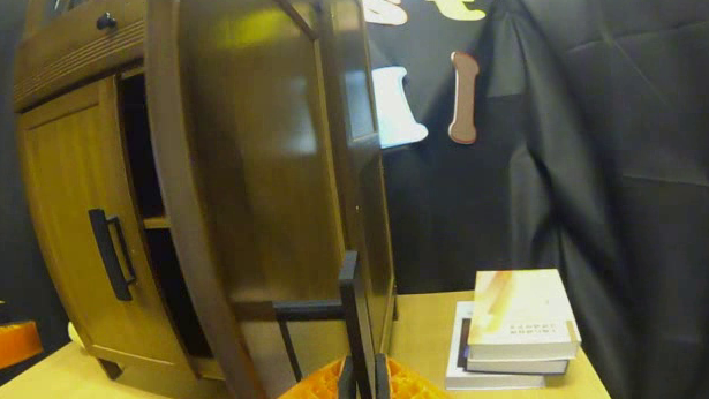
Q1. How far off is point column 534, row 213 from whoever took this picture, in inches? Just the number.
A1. 46

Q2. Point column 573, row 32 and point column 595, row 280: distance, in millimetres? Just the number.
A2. 861

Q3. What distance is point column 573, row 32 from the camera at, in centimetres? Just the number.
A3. 85

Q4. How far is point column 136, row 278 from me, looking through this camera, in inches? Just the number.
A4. 18

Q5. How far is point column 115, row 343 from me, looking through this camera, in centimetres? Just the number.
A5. 50

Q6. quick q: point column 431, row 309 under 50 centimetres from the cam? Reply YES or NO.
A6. NO

